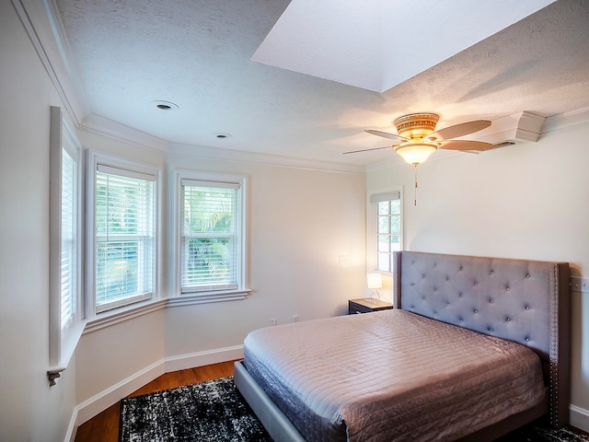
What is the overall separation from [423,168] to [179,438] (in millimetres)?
3394

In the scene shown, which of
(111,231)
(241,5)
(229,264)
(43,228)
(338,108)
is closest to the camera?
(241,5)

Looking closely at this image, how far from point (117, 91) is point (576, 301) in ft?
11.7

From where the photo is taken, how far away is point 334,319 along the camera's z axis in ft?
10.5

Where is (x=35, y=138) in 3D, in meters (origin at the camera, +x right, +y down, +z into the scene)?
(-1.17, -0.37, 1.49)

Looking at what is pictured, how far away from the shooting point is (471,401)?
6.57ft

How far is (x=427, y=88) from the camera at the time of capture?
79.4 inches

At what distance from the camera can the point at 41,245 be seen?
161 centimetres

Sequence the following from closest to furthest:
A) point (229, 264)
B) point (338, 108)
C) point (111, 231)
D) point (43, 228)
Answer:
1. point (43, 228)
2. point (338, 108)
3. point (111, 231)
4. point (229, 264)

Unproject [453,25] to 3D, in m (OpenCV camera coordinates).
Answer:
(0.78, -0.97, 1.63)

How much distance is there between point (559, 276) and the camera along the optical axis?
7.93ft

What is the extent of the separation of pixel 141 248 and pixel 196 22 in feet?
7.70

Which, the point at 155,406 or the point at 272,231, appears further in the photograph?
the point at 272,231

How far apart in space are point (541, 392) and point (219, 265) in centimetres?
305

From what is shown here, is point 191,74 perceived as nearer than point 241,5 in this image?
No

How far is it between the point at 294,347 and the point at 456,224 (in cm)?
208

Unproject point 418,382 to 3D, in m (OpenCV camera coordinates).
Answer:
(0.72, 0.94, 1.92)

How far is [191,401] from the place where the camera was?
280 centimetres

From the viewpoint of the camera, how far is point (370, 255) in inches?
179

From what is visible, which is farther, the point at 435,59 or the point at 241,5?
the point at 435,59

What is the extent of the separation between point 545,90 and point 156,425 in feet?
11.6

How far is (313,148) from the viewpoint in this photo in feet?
11.8

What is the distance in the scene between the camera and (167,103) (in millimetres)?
2340
